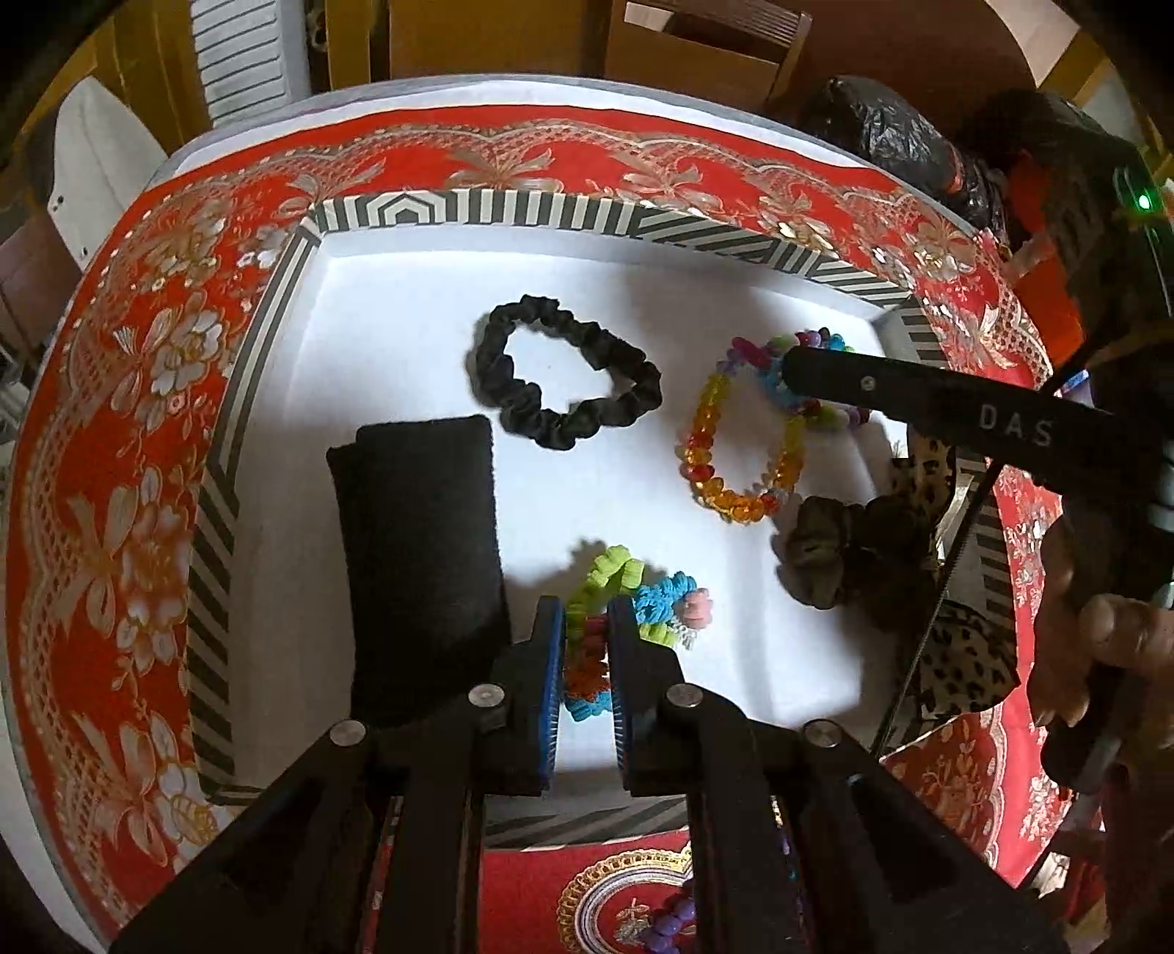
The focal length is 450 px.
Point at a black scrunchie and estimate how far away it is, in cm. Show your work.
Position in the image: (519, 398)
Edge pixels: (482, 337), (631, 423)
Size in pixels = √((631 - 482)² + (423 - 337)²) = 172 px
True size ≈ 6.5 cm
Distance = focal length × true size / size in pixels = 450 × 6.5 / 172 = 17.0 cm
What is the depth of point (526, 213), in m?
0.170
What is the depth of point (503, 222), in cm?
17.3
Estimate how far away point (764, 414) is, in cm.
18.6
